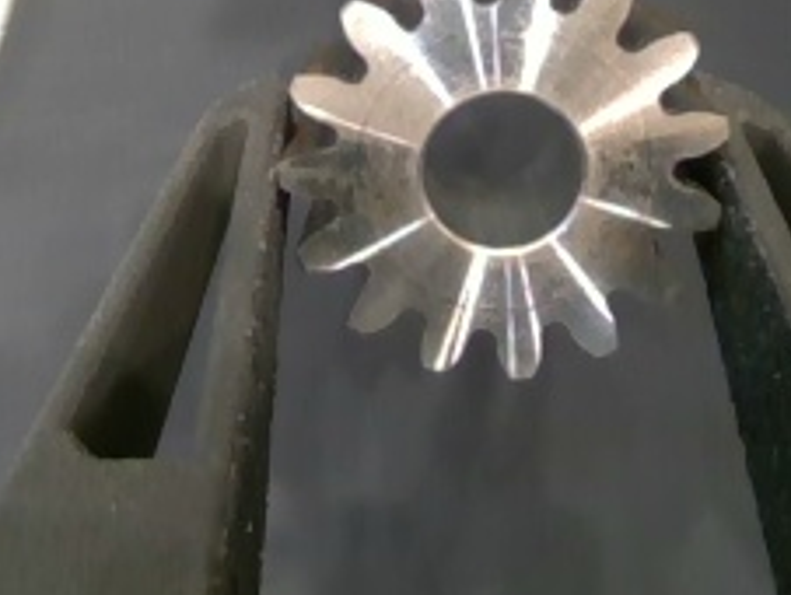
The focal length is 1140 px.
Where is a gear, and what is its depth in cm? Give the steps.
Location: (509, 54)
Edge pixels: (348, 37), (648, 278)
Span in pixels = sqrt((648 - 348)^2 + (278 - 37)^2) = 385 px
Actual span: about 3.6 cm
Distance from the camera = focal length * actual span / span in pixels = 1140 * 3.6 / 385 = 10.7 cm
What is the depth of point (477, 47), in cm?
10.5
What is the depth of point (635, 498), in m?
0.19
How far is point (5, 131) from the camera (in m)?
0.18
